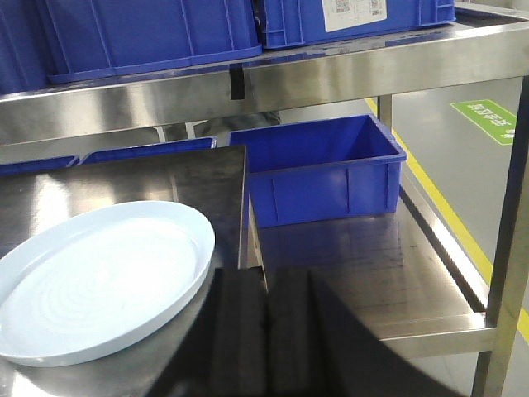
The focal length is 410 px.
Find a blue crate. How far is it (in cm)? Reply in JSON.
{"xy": [291, 22], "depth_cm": 65.2}
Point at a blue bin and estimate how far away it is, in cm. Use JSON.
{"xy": [333, 169], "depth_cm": 104.2}
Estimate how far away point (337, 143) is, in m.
1.305
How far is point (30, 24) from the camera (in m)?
0.621
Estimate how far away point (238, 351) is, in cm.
8.0
